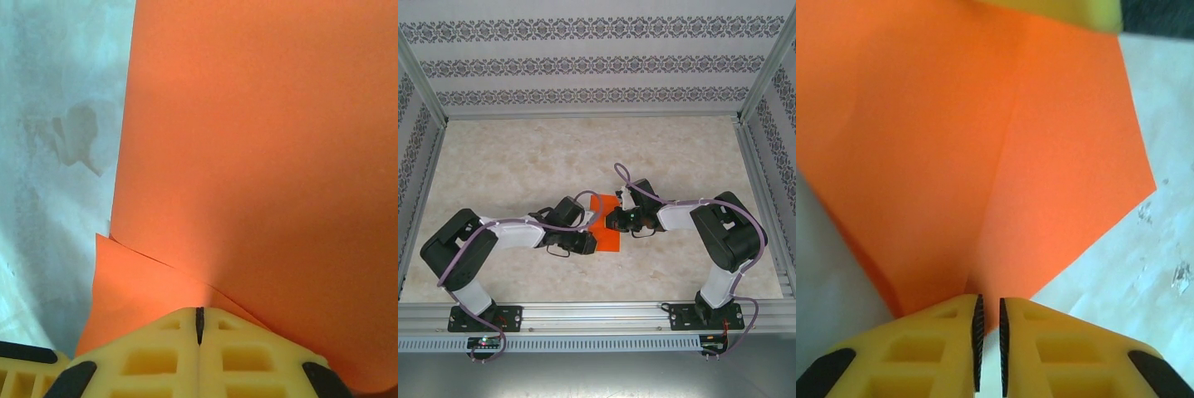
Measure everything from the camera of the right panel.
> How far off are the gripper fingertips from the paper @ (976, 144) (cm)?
4.5 cm
